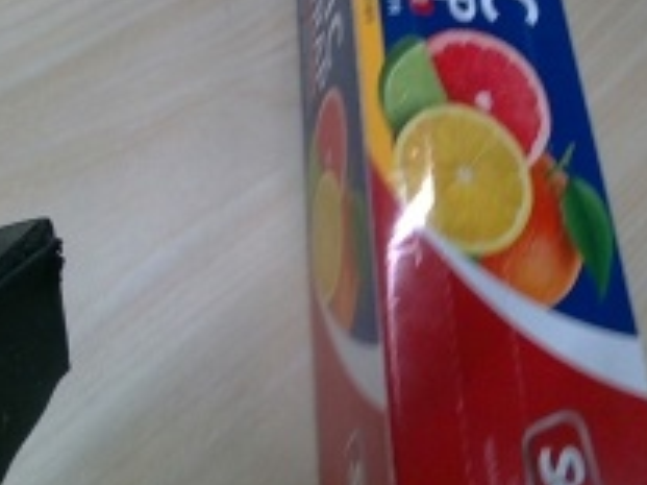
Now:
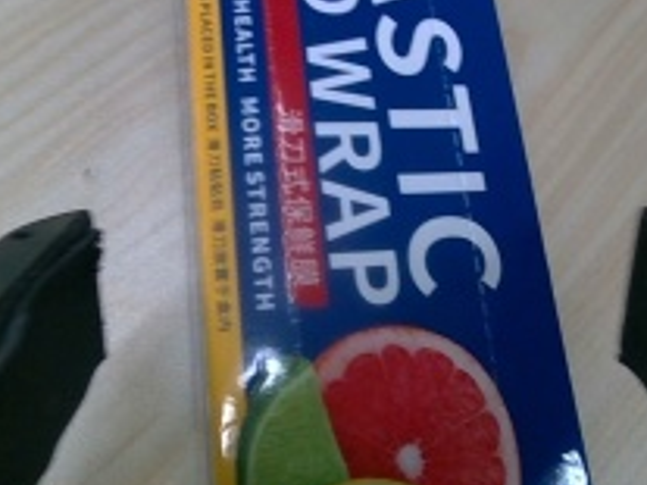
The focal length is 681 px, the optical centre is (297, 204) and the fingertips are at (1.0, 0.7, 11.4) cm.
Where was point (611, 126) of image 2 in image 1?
[605, 23]
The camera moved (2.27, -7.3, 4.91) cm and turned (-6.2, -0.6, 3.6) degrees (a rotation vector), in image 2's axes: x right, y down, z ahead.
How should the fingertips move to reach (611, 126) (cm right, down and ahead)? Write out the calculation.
Same point in image 1: (605, 23)
Lens distortion: small
Without the rotation = (605, 23) rotated by (6.2, 0.6, -3.6) degrees = (611, -80)
Disparity in y = -80 - 126 = -206 px
Pixels from centre = -80 - 204 = -284 px
Depth = (focal length × move down - pixels from centre × move ahead) / disparity = (681 × (-7.3) - (-284) × 4.91) / (-206) = (-4971.3 - (-1394.44)) / (-206) = -3576.86 / (-206) = 17.4 cm
Right of the camera = (x - centre x) × depth / focal length = (611 - 297) × 17.4 / 681 = 8.0 cm
Down from the camera = (y - centre y) × depth / focal length = (126 - 204) × 17.4 / 681 = -2.0 cm
From the fingertips = (right, down, depth) - fingertips = (8.0, -2.0, 17.4) - (1.0, 0.7, 11.4) = (7.0, -2.7, 6.0) cm
Between the fingers? no
